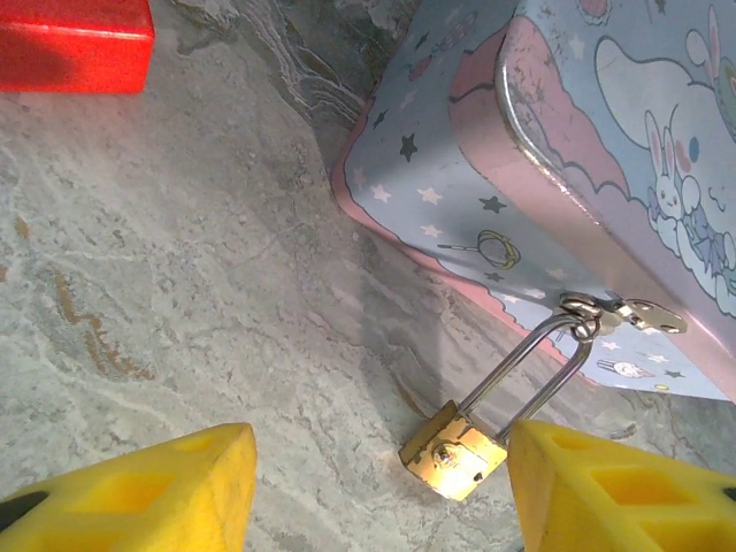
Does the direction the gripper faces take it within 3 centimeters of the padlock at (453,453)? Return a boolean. False
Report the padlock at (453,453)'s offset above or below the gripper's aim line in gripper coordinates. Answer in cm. Down by 4 centimeters.
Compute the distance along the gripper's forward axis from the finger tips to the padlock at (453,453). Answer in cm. 4 centimeters.
